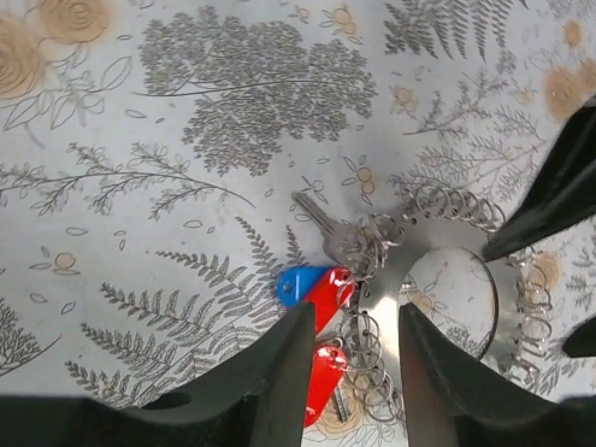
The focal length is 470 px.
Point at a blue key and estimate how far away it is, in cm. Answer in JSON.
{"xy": [296, 281], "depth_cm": 25.4}
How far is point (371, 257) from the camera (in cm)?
28.5
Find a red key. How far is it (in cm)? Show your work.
Position in the image: (326, 296)
Opposite edges: (314, 286), (338, 307)
Span in pixels = sqrt((338 - 314)^2 + (307 - 286)^2) = 32 px
True span: about 1.8 cm
Depth = focal length * true span / span in pixels = 470 * 1.8 / 32 = 26.4 cm
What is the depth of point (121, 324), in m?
0.22
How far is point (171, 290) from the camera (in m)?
0.23
